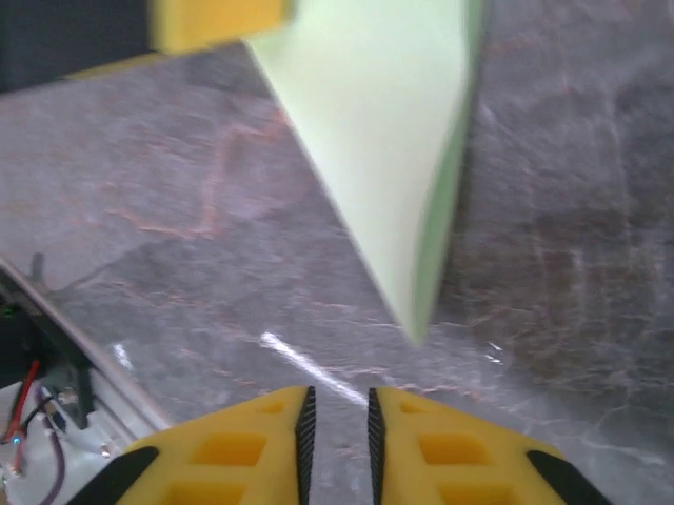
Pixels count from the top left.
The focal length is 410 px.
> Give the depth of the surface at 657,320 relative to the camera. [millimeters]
79
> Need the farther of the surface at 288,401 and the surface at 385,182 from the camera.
surface at 385,182
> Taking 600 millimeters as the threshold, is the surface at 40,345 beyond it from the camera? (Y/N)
N
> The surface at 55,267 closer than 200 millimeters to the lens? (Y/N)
N
